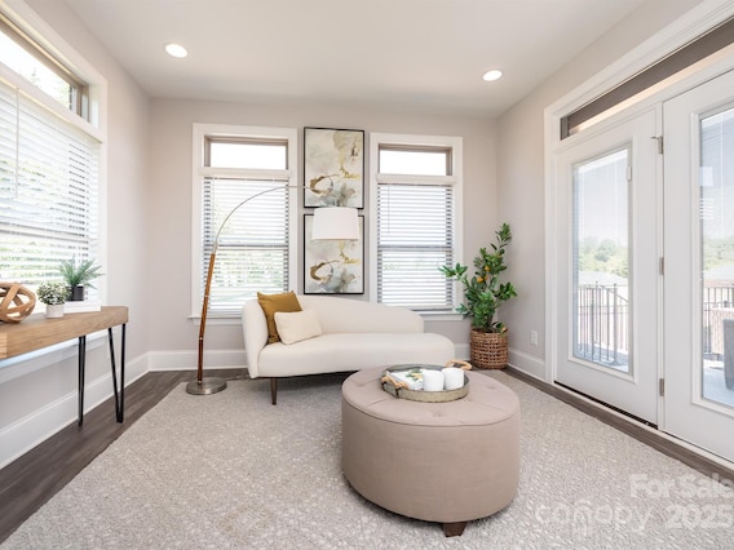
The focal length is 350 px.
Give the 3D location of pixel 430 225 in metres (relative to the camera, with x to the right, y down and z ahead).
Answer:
(0.71, -0.56, 4.02)

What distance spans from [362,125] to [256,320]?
2404 millimetres

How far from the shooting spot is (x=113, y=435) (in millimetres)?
2057

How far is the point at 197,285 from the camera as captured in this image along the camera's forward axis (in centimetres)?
352

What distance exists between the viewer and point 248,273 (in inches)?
144

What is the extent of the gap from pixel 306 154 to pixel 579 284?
280cm

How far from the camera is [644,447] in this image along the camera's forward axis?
2.05 metres

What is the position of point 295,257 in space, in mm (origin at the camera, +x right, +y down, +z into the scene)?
(-757, -182, 3666)

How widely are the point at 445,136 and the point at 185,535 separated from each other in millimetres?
4000

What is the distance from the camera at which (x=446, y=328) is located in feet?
13.2

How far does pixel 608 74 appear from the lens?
104 inches

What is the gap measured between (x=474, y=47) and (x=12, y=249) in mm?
3373

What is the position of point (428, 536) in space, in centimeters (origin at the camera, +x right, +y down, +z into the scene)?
(23, 97, 133)

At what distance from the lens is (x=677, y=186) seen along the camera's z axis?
2.20 m

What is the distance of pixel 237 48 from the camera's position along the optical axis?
8.99 feet

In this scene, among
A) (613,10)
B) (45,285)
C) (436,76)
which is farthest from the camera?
(436,76)

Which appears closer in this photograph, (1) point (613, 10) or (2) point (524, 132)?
(1) point (613, 10)

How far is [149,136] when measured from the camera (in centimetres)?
344

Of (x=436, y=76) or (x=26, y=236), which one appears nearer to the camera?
(x=26, y=236)

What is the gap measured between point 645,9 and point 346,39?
1.96 metres

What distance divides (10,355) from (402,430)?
1.55m

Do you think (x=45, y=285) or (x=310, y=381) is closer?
(x=45, y=285)

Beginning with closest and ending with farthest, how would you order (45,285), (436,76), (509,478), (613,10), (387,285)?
(509,478) < (45,285) < (613,10) < (436,76) < (387,285)
